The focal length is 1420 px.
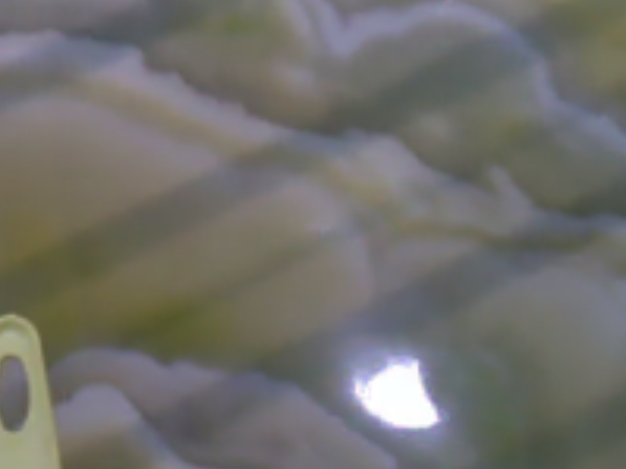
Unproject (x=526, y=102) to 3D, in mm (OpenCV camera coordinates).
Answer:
(46, -29, 327)

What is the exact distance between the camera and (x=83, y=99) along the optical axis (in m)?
0.30

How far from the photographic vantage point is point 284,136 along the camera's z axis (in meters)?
0.31

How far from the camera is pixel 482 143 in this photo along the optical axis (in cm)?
32.2

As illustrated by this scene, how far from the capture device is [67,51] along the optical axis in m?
0.30

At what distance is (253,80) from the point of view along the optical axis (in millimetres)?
309

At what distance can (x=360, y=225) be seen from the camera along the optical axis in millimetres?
309

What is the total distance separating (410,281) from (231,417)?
0.161ft

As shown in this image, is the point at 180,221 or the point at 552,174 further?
the point at 552,174

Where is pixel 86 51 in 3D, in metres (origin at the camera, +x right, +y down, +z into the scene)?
(-0.048, -0.039, 0.299)

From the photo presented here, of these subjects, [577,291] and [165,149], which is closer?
[165,149]

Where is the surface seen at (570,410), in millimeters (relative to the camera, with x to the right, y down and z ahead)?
(53, 37, 314)

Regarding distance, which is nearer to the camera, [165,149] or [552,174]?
[165,149]

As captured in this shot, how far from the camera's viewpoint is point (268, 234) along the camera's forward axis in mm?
303

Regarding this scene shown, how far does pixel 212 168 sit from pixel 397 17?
2.17 inches

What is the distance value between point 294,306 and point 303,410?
2.2 centimetres

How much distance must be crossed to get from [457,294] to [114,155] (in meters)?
0.08

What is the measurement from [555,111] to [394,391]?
7.3 centimetres

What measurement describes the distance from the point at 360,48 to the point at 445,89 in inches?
0.81

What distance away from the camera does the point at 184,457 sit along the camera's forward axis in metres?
0.29

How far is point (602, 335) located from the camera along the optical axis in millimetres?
320
